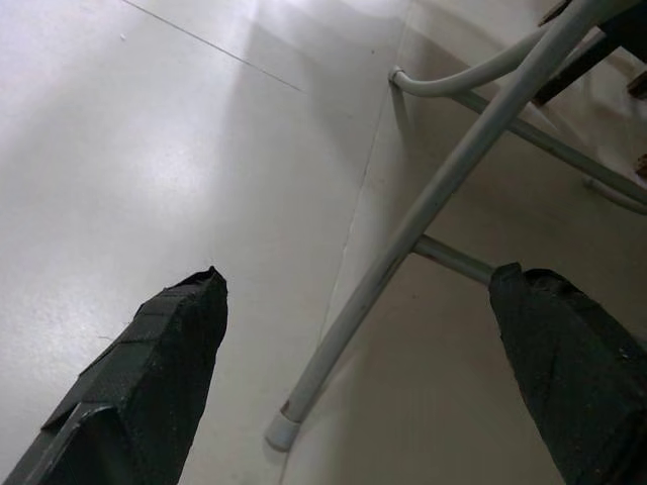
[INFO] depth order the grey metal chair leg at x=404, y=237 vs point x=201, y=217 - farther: point x=201, y=217
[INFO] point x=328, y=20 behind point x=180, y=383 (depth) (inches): 25.2
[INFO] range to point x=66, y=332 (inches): 15.1
